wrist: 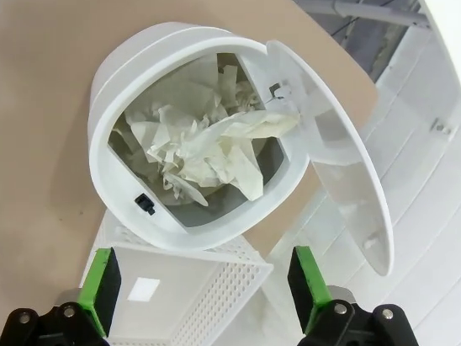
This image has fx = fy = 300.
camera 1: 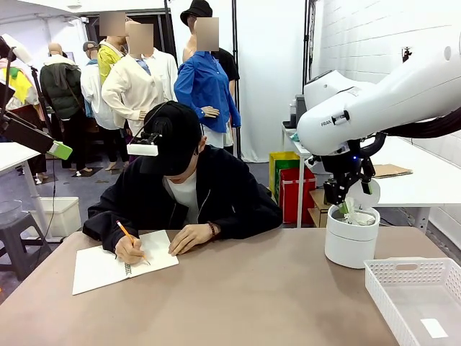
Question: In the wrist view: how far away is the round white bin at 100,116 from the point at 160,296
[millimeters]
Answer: 352 millimetres.

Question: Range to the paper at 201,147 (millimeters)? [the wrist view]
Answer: 182 millimetres.

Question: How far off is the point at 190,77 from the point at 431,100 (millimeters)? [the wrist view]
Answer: 1441 millimetres.

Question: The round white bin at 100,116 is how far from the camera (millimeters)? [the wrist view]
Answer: 139 millimetres.

